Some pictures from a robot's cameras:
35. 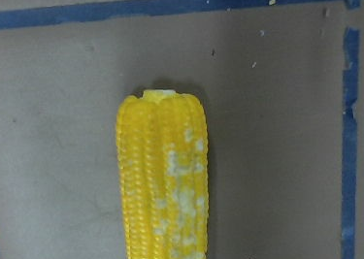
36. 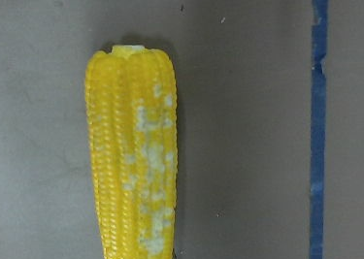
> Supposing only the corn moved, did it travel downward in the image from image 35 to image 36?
no
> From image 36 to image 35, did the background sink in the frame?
yes
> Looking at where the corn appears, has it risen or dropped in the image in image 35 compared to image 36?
dropped
